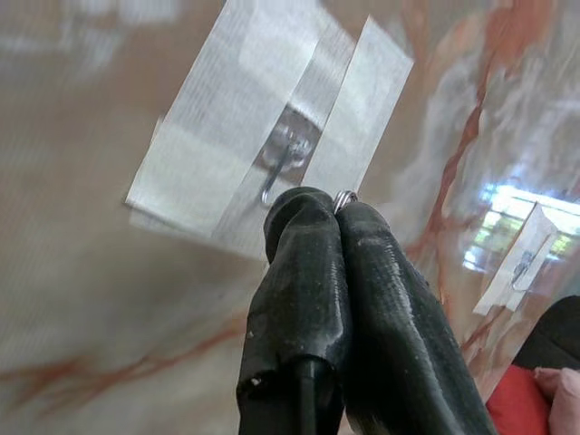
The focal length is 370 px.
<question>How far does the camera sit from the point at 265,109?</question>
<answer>about 127 millimeters</answer>
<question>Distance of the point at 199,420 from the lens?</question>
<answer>about 172 millimeters</answer>
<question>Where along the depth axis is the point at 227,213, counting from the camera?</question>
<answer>about 134 millimeters</answer>
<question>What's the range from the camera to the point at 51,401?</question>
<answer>about 124 millimeters</answer>
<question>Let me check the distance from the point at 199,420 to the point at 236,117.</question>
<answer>about 143 millimeters</answer>
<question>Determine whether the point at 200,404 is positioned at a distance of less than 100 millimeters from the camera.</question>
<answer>no</answer>
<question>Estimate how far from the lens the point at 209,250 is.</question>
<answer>about 136 millimeters</answer>
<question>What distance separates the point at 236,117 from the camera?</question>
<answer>about 122 millimeters</answer>
